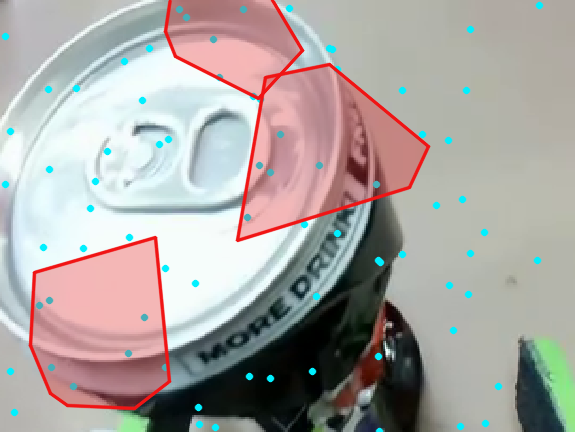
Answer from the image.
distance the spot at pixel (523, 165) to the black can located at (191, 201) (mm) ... 172
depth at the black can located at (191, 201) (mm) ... 73
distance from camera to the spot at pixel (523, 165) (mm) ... 214
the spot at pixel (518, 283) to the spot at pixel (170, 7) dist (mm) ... 147
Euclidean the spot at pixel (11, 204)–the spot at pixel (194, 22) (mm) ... 38
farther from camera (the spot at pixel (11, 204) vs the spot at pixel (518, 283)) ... spot at pixel (518, 283)
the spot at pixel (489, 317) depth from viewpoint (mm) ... 186
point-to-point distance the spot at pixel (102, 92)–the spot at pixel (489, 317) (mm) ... 143
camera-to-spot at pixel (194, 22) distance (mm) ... 88
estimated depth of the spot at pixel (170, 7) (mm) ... 89
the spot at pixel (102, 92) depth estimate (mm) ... 86
